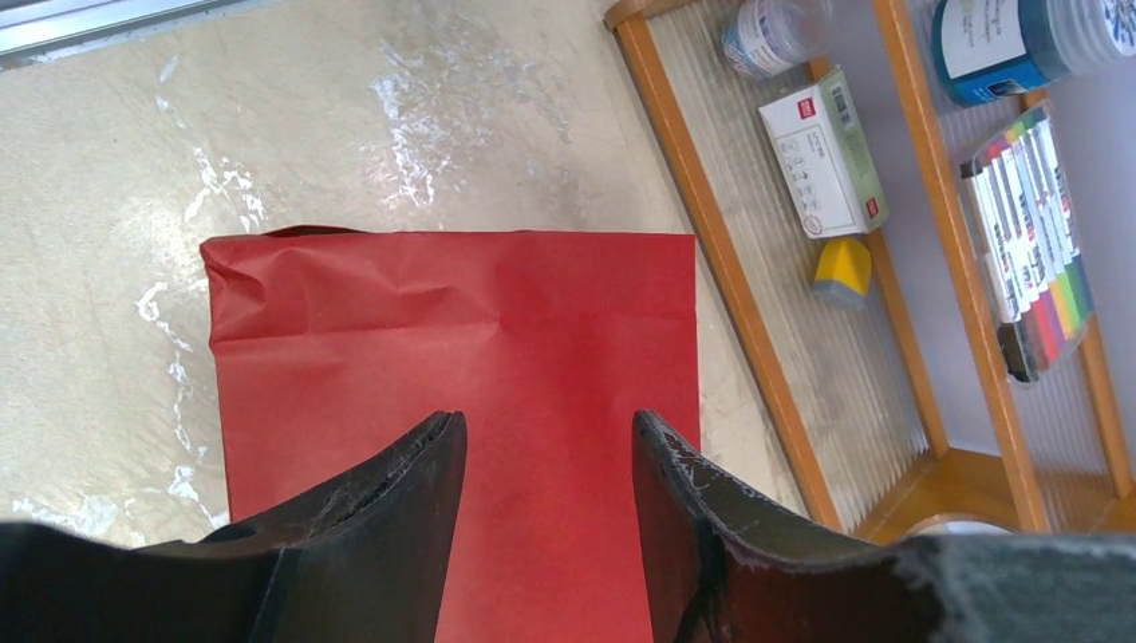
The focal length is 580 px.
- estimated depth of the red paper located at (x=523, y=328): 27 centimeters
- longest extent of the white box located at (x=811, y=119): 11 centimeters
